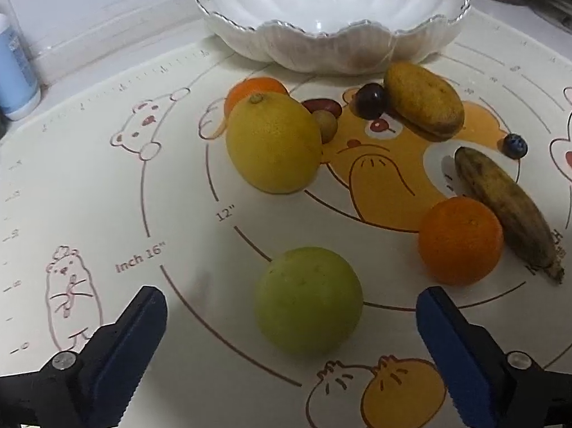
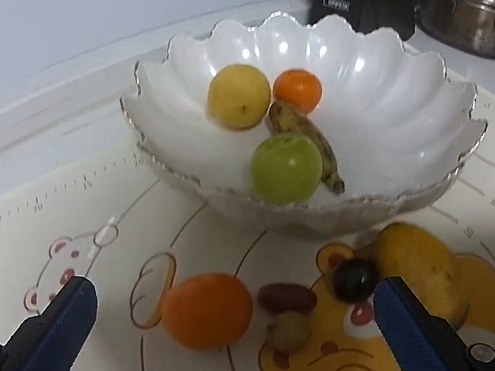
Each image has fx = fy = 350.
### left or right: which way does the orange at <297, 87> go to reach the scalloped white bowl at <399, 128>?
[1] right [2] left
[1] right

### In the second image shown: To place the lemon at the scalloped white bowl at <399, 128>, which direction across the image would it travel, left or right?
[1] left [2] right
[2] right

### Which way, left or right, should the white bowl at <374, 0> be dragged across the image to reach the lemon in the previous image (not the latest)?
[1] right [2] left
[2] left

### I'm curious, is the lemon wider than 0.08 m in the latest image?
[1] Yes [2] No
[2] No

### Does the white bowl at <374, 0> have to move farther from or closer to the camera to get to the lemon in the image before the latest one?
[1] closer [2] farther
[1] closer

